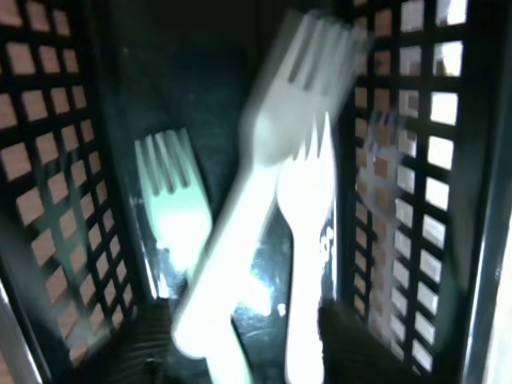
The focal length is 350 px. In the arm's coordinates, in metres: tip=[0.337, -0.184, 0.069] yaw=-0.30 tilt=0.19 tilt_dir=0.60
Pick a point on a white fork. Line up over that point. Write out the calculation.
White fork: pixel (305, 192)
Spot straight below the gripper: (222, 224)
Gap right in the image ≈ 0.036 m
Gap up in the image ≈ 0.014 m
Image right, in the arm's axes = (cos(yaw), sin(yaw)) = (cos(-0.30), sin(-0.30)) = (0.955, -0.296)
Image up, in the arm's axes = (-sin(yaw), cos(yaw)) = (0.296, 0.955)
Move = gap right * image right + gap up * image up = 0.036 * (0.955, -0.296) + 0.014 * (0.296, 0.955) = (0.039, 0.003) m
Target = tip + move = (0.337, -0.184) + (0.039, 0.003) = (0.376, -0.181) m
Distance to move = sqrt(0.039^2 + 0.003^2) = 0.039 m
Lined up before the move (within 0.02 m)? 0.039 >= 0.02, so no
